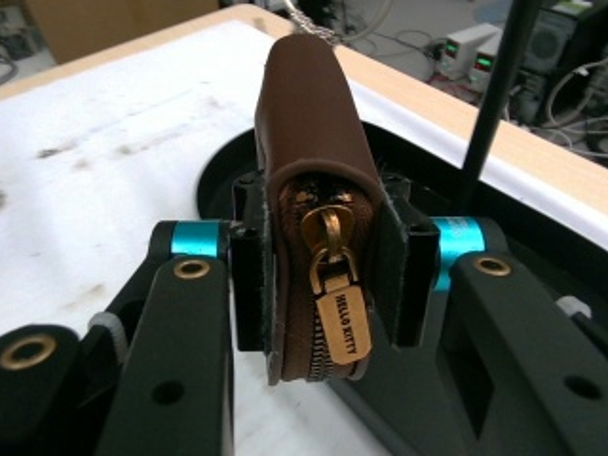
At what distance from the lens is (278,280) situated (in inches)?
3.81

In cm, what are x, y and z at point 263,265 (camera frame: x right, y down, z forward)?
(-0.9, 0.8, 8.6)

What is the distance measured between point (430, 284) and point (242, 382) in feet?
0.514

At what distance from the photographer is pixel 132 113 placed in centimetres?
39.8

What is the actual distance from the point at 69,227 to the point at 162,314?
0.279 meters

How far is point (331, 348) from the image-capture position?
9.8 centimetres

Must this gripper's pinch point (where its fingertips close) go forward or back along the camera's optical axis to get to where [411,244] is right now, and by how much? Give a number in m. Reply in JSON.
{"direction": "back", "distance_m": 0.029}

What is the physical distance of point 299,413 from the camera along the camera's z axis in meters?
0.203

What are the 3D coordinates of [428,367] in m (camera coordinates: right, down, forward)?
(0.064, 0.072, 0.215)

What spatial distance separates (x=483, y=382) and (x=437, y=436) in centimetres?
14.0

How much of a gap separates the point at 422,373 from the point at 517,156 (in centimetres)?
22.6

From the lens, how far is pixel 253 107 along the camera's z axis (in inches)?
15.52

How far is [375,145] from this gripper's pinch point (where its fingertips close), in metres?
0.221

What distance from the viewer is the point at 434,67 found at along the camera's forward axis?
1700 mm

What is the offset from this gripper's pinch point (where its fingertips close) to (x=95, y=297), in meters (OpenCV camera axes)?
(-0.135, 0.037, 0.141)

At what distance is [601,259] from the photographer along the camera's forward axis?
0.226 metres

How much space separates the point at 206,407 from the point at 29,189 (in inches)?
14.02

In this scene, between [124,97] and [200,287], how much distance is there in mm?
413

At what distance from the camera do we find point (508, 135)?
1.223ft

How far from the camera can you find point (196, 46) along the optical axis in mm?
493

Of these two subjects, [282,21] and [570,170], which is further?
[282,21]

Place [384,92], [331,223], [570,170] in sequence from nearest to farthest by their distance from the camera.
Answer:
[331,223]
[570,170]
[384,92]

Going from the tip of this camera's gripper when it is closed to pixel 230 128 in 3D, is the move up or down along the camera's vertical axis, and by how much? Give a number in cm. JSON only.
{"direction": "up", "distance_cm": 9.7}

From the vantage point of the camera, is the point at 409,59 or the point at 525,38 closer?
the point at 525,38

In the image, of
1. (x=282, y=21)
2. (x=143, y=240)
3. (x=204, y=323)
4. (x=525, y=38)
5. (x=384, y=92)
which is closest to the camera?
(x=204, y=323)

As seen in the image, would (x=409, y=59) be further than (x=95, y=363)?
Yes

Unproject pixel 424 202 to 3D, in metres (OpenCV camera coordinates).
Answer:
(0.084, -0.018, 0.292)
